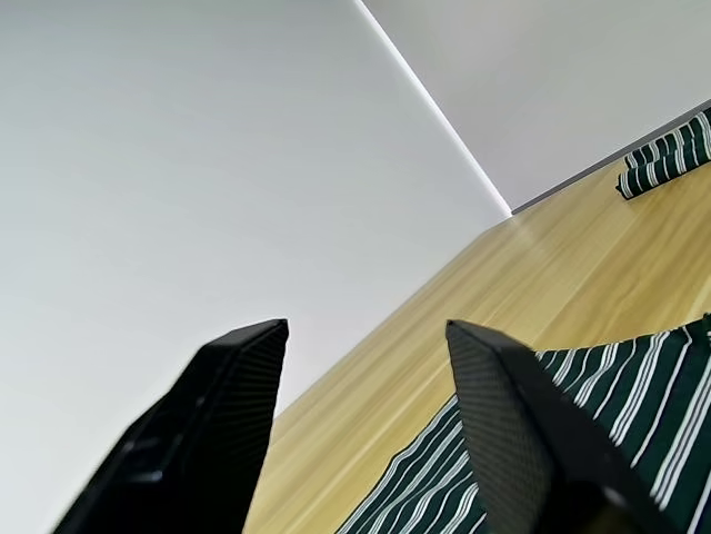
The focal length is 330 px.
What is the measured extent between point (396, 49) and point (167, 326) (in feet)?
3.120

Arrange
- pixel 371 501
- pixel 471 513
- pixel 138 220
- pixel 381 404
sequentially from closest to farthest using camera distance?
pixel 471 513 < pixel 371 501 < pixel 381 404 < pixel 138 220

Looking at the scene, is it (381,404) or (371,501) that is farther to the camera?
(381,404)

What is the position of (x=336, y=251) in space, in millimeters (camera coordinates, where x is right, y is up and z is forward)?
(-59, 89, 791)

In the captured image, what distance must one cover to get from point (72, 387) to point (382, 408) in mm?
531

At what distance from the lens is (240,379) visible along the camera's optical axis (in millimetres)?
69

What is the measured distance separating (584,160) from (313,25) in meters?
0.769

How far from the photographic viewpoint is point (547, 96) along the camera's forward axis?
0.795 m

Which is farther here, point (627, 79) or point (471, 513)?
point (627, 79)

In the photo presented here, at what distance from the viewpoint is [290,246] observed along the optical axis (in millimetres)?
756

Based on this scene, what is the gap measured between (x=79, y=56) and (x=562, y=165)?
43.72 inches

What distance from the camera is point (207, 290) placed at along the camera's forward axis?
0.678 m

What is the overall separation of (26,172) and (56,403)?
0.418 m

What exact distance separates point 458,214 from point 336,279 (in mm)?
411

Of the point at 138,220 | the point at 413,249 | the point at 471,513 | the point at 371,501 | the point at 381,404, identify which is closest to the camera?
the point at 471,513

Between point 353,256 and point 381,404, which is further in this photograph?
point 353,256

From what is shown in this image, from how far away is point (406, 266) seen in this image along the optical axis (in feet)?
2.794

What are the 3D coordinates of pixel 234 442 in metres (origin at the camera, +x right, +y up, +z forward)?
(-0.025, -0.030, 0.067)

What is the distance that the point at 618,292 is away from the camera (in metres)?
0.335

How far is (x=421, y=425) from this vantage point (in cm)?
36.1

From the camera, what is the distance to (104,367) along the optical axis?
0.592 m

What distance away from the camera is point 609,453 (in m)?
0.050

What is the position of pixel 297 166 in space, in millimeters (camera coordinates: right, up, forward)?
(-151, 291, 794)
